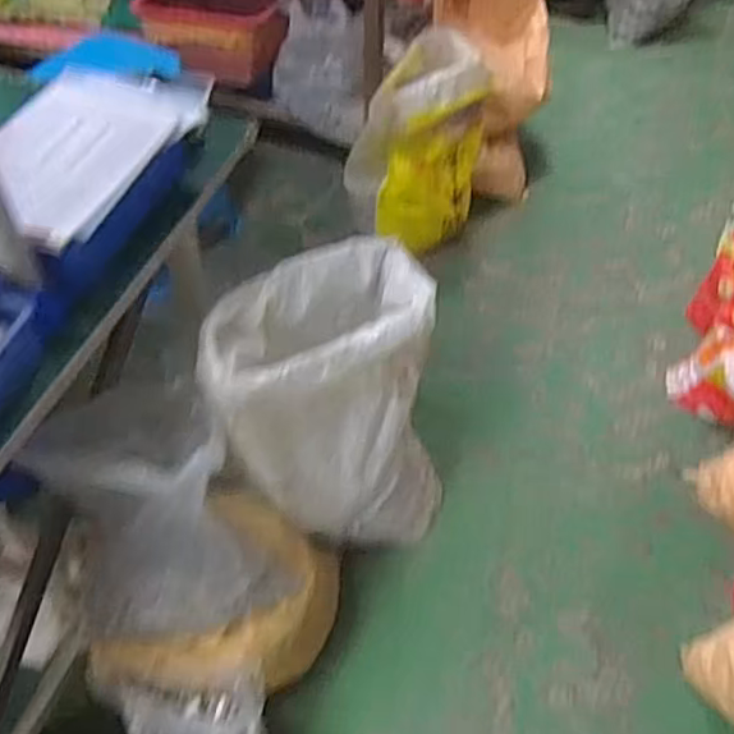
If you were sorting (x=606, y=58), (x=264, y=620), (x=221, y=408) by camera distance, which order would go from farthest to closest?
(x=606, y=58) → (x=264, y=620) → (x=221, y=408)

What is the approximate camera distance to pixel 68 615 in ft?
4.150

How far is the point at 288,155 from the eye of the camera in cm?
215.0

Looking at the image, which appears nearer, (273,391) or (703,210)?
(273,391)

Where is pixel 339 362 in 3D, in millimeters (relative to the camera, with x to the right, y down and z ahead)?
(-41, -3, 1119)

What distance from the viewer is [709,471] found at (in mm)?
1621

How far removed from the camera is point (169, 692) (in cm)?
116.0

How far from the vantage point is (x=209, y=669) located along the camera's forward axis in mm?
1141

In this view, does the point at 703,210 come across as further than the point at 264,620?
Yes

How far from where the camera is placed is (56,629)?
4.103 feet

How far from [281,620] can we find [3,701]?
44.7 centimetres

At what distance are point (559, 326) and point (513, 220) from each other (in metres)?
0.387

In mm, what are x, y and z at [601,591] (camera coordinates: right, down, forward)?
(448, 433, 1478)

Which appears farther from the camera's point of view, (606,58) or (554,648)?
(606,58)

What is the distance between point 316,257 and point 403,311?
0.171 metres

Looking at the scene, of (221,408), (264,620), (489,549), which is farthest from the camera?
(489,549)

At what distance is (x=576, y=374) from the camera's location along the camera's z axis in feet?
6.075

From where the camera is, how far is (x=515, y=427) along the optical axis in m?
1.718

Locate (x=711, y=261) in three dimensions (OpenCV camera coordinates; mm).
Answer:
(878, -263, 2038)

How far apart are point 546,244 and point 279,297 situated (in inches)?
43.62

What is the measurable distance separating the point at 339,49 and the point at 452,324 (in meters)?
0.713

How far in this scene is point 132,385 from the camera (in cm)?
156.6

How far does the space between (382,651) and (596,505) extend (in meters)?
0.559
